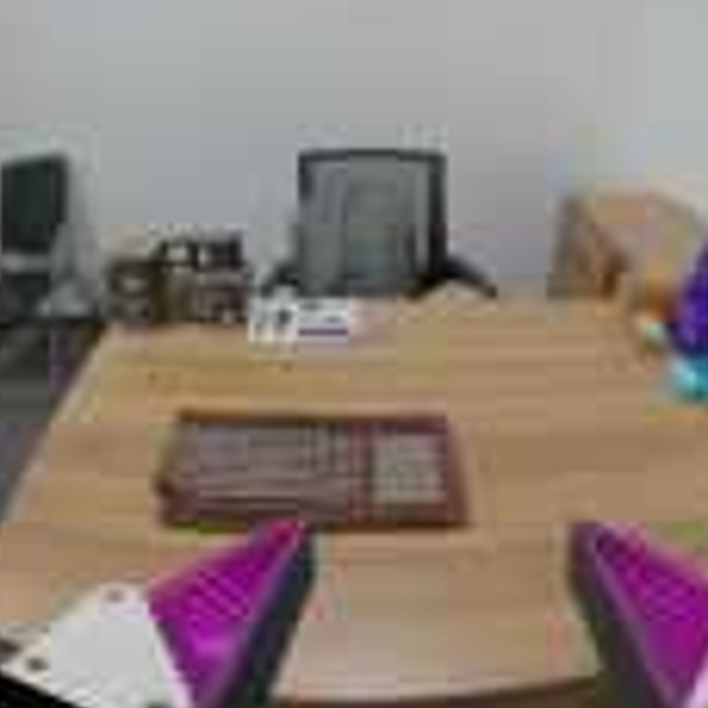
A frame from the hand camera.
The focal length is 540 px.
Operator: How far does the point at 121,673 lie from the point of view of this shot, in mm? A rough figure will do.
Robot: 75
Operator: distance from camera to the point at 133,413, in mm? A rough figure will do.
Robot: 754
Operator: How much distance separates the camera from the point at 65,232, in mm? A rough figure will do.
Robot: 1902
